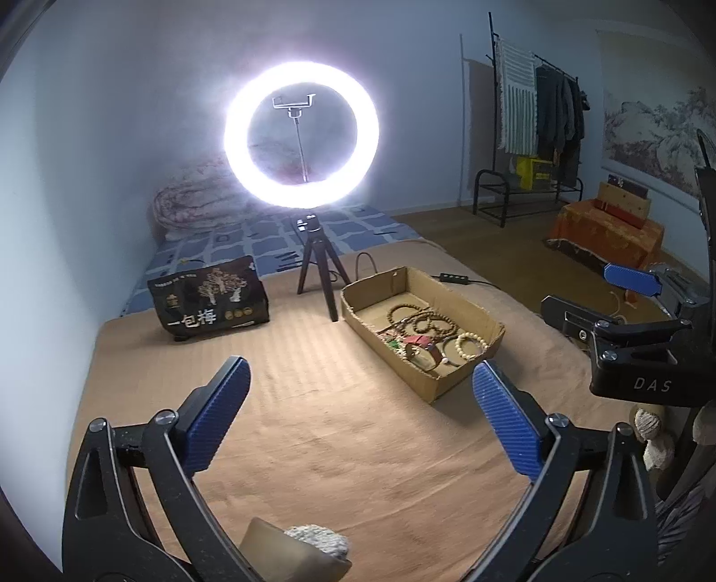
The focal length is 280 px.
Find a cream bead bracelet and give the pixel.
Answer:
(472, 344)

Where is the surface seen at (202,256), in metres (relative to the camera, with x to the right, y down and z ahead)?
(-0.563, -0.095, 0.880)

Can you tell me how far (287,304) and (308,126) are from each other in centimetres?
141.2

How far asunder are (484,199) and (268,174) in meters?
2.397

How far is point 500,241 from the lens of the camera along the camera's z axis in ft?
5.379

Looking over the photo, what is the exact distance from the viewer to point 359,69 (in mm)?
1429

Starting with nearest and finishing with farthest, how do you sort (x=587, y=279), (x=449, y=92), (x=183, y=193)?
(x=183, y=193)
(x=587, y=279)
(x=449, y=92)

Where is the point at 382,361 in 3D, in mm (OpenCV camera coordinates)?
(39, 129, 442)

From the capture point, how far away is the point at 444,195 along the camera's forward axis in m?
2.188

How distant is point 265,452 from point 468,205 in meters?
2.467

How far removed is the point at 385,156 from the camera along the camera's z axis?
6.010 ft

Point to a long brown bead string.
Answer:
(418,320)

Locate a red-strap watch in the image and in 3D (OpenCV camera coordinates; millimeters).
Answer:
(424, 346), at (93, 90, 377)

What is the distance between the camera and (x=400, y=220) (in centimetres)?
203.7

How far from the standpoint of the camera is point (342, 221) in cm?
107.8

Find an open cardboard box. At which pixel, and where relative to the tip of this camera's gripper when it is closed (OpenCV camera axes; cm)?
(474,308), offset (20.3, 1.0, 32.4)

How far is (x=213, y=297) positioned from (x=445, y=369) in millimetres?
439

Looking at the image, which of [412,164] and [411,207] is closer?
[412,164]

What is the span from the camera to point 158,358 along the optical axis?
43.9cm

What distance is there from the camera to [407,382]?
392 millimetres

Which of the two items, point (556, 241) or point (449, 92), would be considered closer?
point (556, 241)
